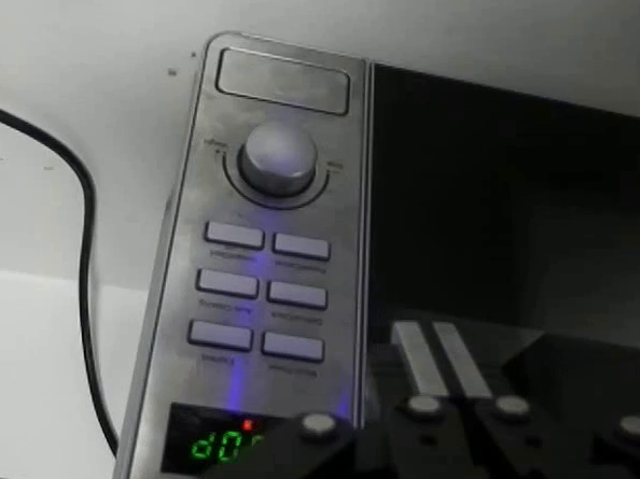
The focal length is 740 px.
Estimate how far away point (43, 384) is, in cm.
55.9
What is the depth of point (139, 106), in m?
0.410
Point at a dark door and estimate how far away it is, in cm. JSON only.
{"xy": [626, 250], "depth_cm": 32.7}
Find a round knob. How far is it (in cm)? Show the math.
Position in the image: (277, 157)
Edge pixels: (238, 150), (316, 173)
Size in the image = sqrt((316 - 238)^2 + (173 - 150)^2) = 81 px
True size: about 3.2 cm
Distance from the camera = focal length * true size / size in the image = 740 * 3.2 / 81 = 29.2 cm
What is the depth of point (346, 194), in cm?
30.8
